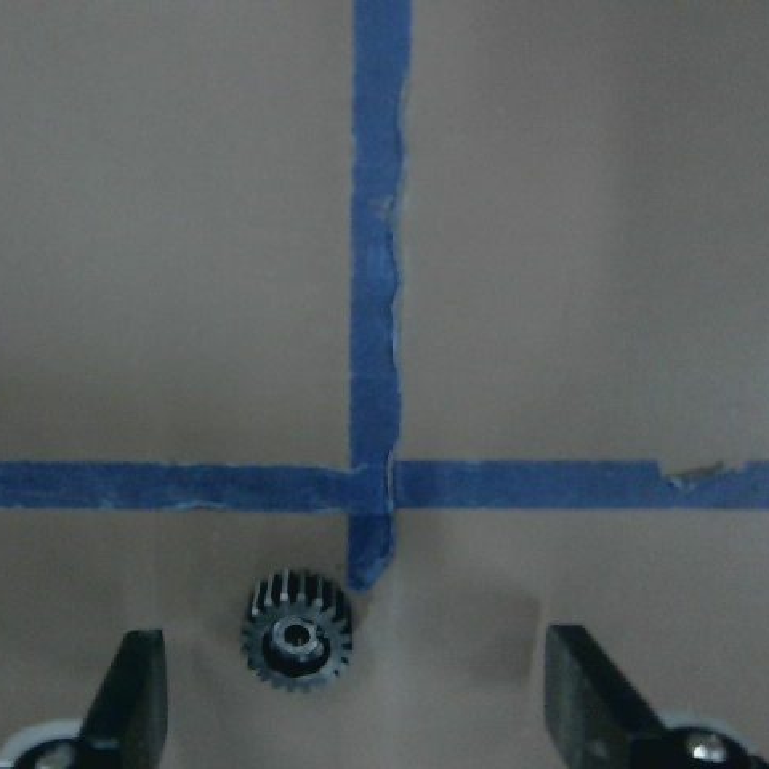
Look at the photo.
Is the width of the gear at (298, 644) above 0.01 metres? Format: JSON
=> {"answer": true}
